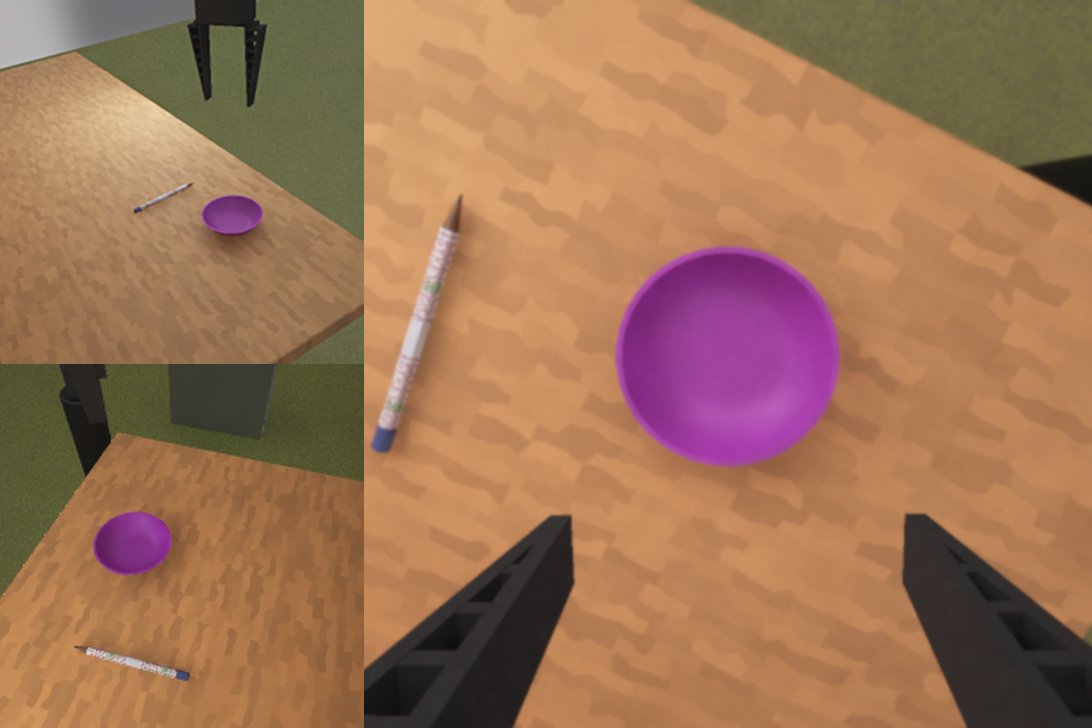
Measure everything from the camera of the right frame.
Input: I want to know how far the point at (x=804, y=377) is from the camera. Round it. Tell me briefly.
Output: About 15 inches from the camera.
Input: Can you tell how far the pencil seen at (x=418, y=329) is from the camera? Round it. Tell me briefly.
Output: 15 inches from the camera.
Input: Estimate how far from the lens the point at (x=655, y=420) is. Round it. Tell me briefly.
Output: Maybe 15 inches.
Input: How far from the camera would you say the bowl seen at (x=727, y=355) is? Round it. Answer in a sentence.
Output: That's 16 inches.
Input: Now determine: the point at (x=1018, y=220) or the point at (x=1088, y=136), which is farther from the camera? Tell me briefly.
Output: The point at (x=1088, y=136), by depth.
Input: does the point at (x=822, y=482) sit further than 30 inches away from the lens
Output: no
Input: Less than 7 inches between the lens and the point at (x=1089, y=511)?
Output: no
